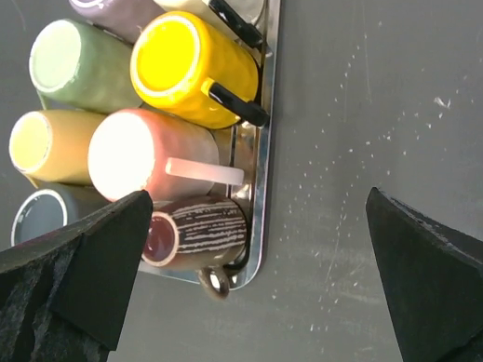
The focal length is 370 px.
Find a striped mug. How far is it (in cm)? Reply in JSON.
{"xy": [198, 234], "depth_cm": 28.6}
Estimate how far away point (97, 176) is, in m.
0.31
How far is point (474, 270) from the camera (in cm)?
7.6
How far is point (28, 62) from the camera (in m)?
0.51
